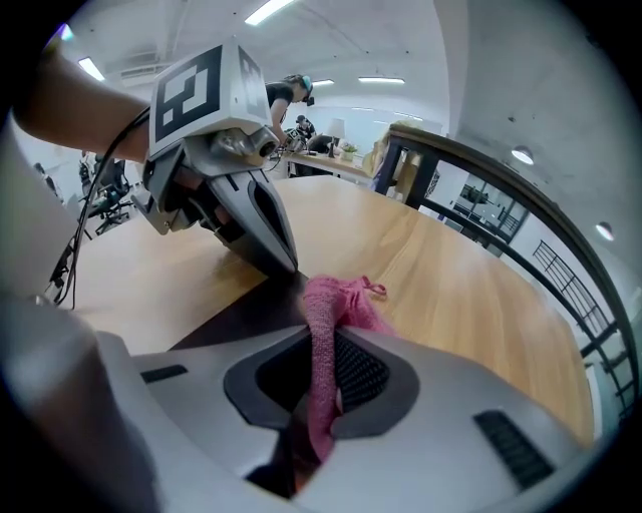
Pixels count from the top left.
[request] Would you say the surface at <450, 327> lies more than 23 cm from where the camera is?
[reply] No
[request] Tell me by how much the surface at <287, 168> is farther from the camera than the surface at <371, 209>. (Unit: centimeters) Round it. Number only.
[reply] 94
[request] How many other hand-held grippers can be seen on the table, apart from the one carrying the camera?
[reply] There is one other gripper in view.
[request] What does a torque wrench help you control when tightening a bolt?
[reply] It helps you control how much turning force is applied to the bolt.
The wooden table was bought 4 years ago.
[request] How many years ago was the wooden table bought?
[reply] 4 years ago
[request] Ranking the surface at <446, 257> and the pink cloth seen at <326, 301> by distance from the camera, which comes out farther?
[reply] surface at <446, 257>
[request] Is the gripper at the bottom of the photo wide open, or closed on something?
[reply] It is closed on a pink knitted item.
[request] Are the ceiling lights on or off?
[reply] They are on.
